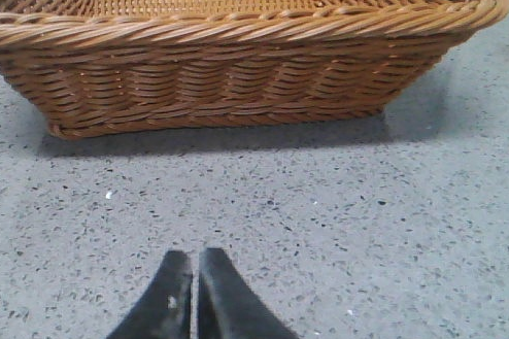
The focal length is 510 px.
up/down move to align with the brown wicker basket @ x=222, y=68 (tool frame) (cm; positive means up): 3.4
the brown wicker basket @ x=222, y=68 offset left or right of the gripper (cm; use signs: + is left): -1.5
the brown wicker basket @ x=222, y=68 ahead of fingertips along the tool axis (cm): 12.2
